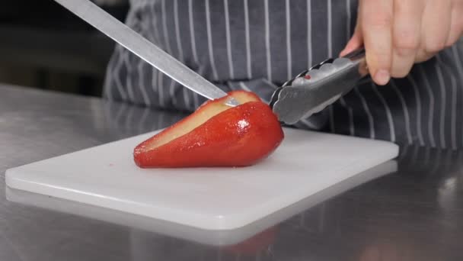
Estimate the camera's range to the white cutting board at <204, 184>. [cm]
Roughly 77.4cm

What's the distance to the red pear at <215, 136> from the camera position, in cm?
Roughly 79.7cm

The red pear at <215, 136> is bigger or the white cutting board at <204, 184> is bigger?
The white cutting board

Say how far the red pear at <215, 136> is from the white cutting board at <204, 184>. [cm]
Roughly 3.9cm

